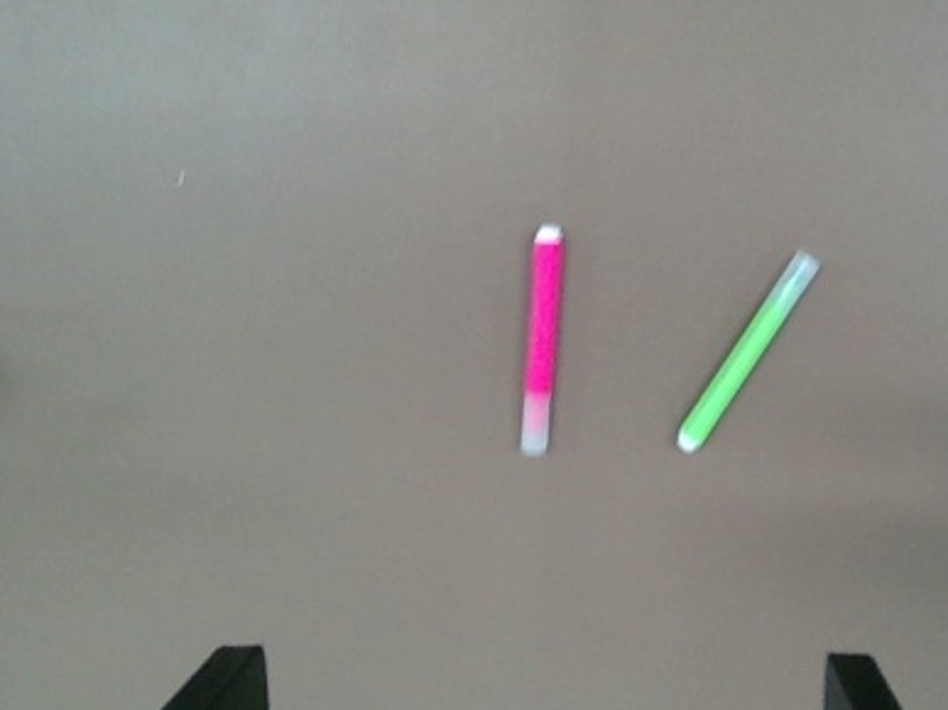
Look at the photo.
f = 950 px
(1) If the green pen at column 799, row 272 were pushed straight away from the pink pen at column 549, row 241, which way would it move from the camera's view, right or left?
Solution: right
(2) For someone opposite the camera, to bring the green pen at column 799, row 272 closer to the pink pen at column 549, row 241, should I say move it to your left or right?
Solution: right
